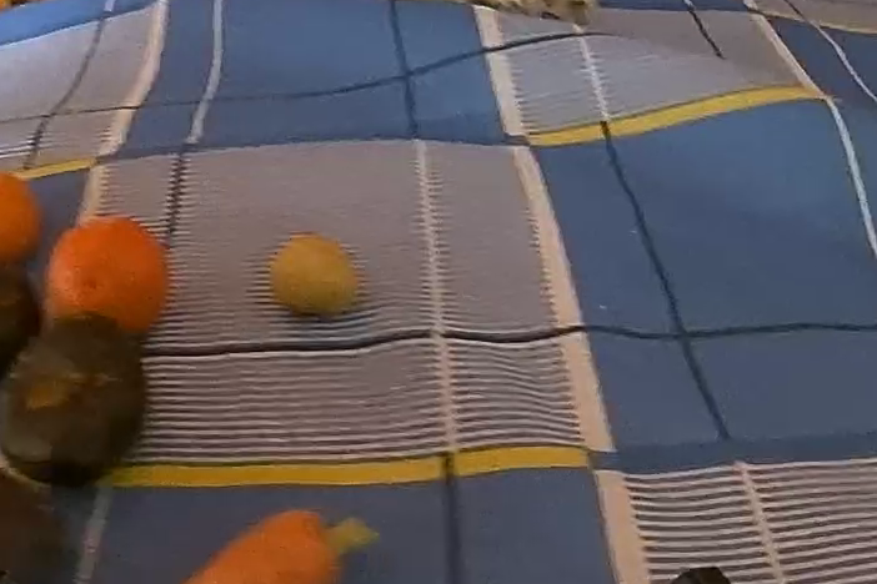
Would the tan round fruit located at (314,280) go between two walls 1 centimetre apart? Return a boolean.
False
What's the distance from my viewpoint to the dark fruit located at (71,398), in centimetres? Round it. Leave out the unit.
19
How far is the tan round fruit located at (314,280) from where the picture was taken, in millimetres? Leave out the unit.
225
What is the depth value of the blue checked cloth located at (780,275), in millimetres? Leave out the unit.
229
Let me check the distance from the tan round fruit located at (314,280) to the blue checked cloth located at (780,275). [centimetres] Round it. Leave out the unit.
16
